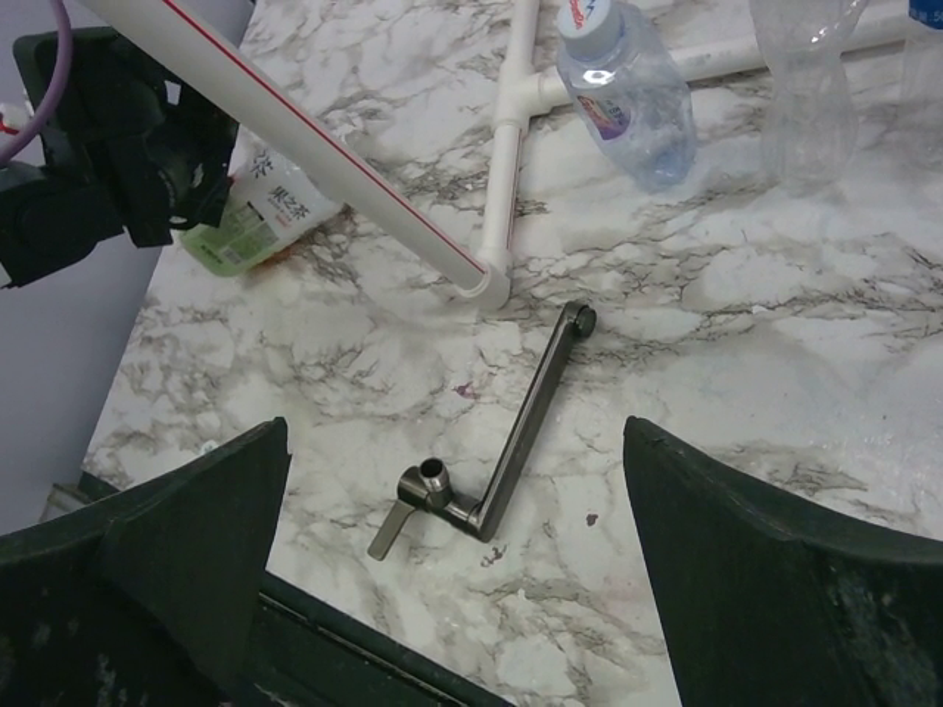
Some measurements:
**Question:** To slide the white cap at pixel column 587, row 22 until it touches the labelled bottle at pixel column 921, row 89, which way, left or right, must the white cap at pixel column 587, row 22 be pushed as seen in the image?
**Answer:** right

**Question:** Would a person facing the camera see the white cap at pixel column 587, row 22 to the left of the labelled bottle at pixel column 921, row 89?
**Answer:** no

